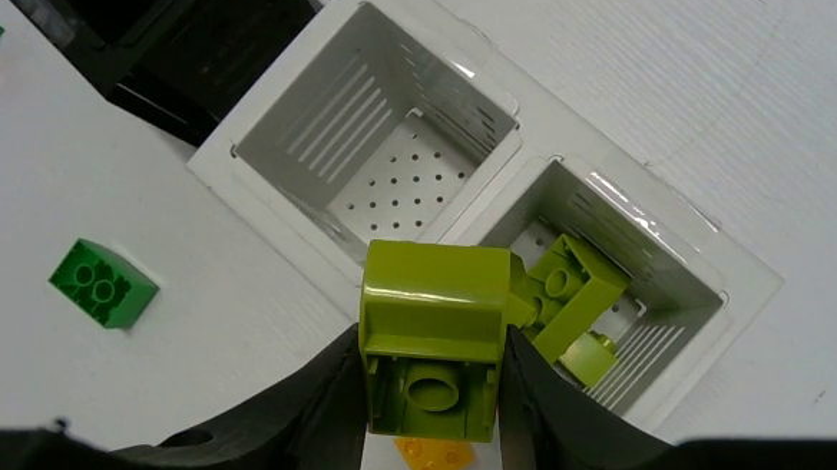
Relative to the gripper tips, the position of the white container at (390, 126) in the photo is higher.
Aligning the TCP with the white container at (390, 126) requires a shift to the left.
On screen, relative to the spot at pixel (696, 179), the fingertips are lower.
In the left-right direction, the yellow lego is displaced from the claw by 0.3 inches to the left.
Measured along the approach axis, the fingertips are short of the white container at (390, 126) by 6.7 inches.
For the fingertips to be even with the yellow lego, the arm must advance 1.2 inches.
